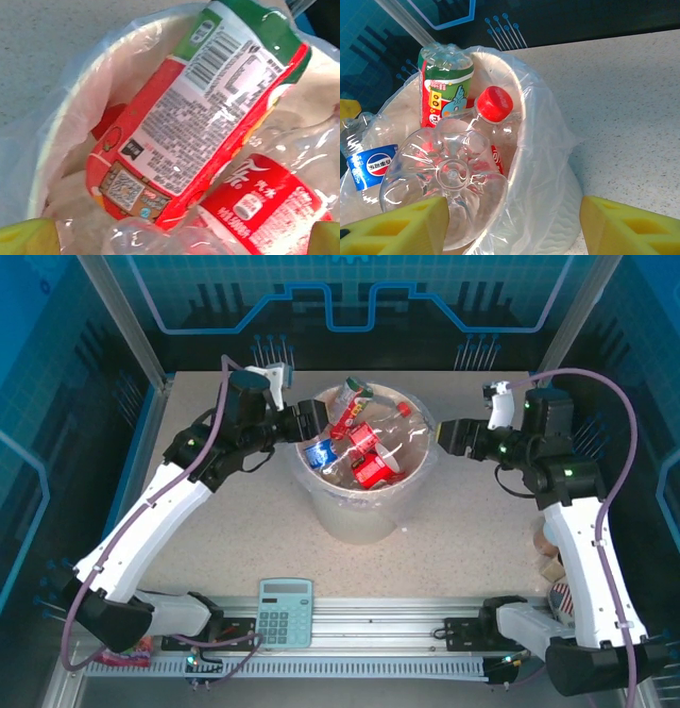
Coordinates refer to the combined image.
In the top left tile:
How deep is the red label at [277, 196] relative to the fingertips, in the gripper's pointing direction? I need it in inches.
About 3.0 in.

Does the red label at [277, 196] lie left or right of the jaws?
Right.

